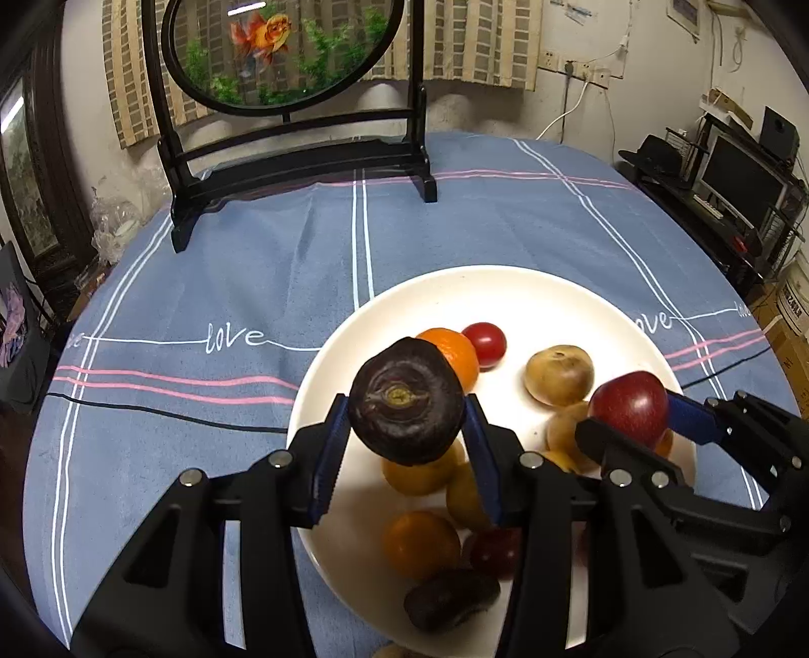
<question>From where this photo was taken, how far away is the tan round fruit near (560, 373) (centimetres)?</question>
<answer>Its depth is about 15.9 cm.</answer>
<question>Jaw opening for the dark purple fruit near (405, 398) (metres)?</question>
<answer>0.042 m or so.</answer>
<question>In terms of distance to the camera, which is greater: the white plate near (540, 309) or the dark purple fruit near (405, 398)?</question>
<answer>The white plate is farther.</answer>
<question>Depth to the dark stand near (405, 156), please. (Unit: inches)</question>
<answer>About 15.3 in from the camera.</answer>
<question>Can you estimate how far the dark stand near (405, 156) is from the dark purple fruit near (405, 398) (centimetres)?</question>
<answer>Approximately 37.8 cm.</answer>
